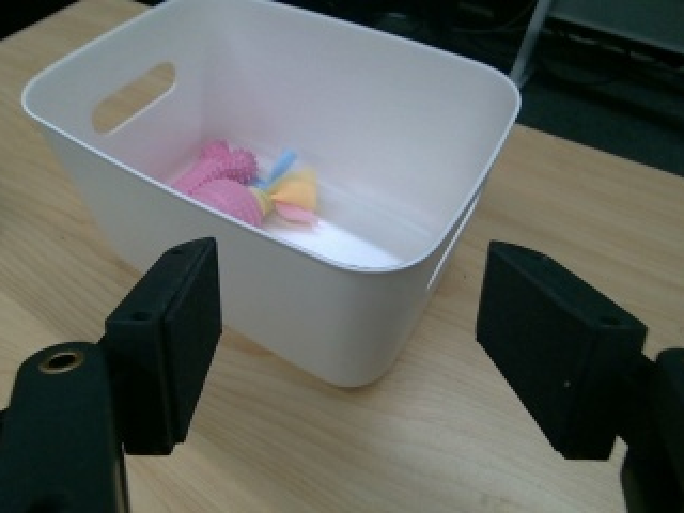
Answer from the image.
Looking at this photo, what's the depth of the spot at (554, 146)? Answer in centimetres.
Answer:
~48.1 cm.
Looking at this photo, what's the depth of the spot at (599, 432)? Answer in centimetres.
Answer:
~7.7 cm.
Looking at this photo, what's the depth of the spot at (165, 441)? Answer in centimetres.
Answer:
~7.2 cm.
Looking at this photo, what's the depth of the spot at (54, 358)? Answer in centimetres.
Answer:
~6.4 cm.
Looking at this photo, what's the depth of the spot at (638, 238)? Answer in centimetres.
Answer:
~40.8 cm.
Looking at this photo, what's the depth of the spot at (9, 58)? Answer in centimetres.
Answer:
~54.3 cm.
